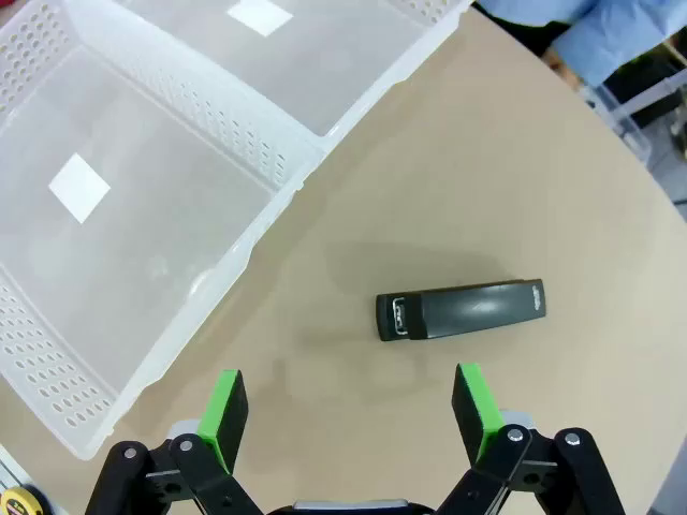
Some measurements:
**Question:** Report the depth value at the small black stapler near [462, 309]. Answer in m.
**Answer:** Around 0.221 m

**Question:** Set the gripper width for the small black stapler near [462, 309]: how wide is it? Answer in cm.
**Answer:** Around 2.7 cm

